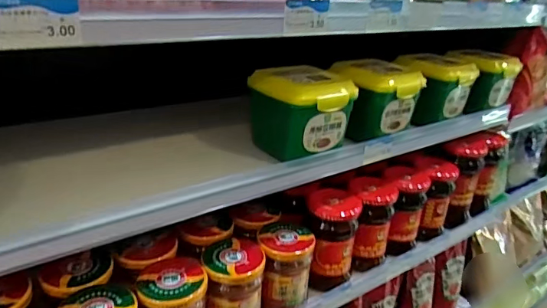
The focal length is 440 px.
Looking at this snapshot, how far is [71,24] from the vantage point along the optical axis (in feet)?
0.898

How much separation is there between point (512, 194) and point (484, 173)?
11.98 inches

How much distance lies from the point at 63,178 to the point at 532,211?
0.992m

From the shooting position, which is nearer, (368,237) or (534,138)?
(368,237)

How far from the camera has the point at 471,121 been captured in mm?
651

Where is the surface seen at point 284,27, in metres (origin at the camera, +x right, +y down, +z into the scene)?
(0.009, -0.107, 0.370)

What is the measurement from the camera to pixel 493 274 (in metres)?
0.951

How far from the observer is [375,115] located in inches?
19.75

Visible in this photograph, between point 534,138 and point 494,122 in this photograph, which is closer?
point 494,122

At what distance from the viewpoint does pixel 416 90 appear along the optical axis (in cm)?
52.1

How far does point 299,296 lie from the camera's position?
19.45 inches

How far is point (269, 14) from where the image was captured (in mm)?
366

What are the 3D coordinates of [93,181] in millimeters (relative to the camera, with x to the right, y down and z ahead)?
(-179, 27, 434)

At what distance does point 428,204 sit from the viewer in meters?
0.638

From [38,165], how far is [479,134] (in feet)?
2.039

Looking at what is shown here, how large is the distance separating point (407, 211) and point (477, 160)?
16.1cm

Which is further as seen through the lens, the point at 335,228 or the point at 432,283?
the point at 432,283

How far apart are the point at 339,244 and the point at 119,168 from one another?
0.870 feet

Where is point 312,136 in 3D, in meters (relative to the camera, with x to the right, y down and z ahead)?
(0.040, -0.018, 0.451)

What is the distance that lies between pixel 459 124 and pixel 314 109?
0.309 meters

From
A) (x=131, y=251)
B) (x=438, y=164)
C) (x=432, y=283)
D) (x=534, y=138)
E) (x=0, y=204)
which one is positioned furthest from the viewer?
(x=534, y=138)

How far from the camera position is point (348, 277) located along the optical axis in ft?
1.803

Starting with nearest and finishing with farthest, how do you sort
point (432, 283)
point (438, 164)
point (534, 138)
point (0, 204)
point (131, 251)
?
point (0, 204) < point (131, 251) < point (438, 164) < point (432, 283) < point (534, 138)
